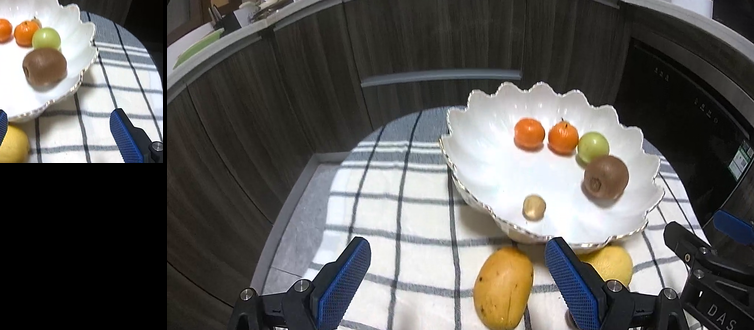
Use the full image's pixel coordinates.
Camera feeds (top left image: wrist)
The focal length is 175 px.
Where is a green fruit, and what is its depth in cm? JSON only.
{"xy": [46, 38], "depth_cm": 27.3}
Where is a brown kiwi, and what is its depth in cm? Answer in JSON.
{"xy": [45, 66], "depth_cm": 23.4}
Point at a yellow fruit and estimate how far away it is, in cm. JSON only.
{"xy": [13, 148], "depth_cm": 16.1}
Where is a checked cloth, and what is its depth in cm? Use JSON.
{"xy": [115, 96], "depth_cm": 26.8}
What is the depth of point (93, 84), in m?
0.28
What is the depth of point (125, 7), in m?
0.82
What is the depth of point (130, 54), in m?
0.34
